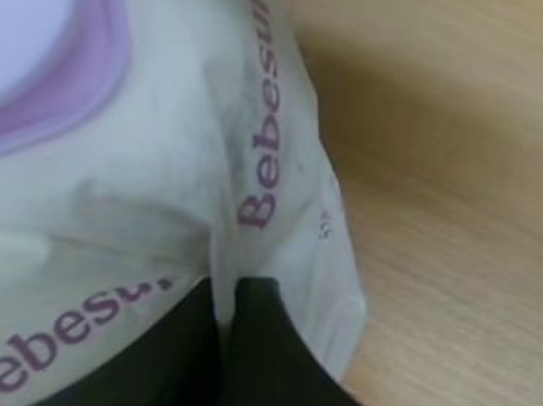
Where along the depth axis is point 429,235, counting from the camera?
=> About 0.16 metres from the camera.
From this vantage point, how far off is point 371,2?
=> I'd estimate 0.18 metres.
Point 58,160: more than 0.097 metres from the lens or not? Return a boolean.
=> True
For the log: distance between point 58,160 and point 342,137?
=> Approximately 0.08 metres.
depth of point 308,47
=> 0.18 metres from the camera.
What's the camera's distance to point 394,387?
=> It's 0.16 metres away.
